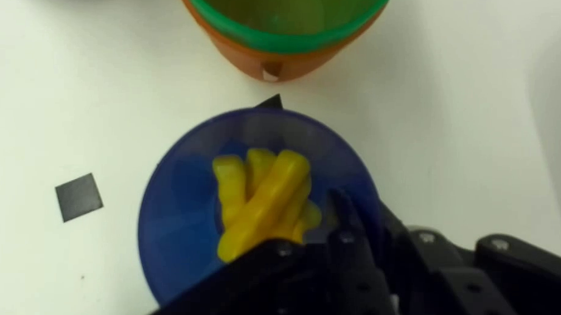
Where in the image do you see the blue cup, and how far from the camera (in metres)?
(177, 235), 0.154 metres

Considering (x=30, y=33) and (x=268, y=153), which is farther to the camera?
(x=30, y=33)

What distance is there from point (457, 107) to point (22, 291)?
0.751 ft

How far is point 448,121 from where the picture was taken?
0.734 ft

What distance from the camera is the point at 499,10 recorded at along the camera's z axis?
0.760 feet

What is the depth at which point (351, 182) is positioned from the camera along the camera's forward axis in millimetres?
160

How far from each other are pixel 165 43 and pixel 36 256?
12.1 centimetres

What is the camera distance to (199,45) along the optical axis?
224 mm

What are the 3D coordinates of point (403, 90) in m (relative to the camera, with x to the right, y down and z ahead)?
(0.061, -0.034, 0.225)

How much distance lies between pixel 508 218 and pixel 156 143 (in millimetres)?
176

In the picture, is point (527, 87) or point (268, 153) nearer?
point (268, 153)

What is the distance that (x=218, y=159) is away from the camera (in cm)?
15.7

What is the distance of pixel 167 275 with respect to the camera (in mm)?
149

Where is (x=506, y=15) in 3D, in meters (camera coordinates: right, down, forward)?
(0.115, -0.073, 0.232)

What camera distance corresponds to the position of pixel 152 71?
0.727 feet

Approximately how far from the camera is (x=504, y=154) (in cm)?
22.3

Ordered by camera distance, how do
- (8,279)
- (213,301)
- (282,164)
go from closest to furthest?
(213,301), (282,164), (8,279)

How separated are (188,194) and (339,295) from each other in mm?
79
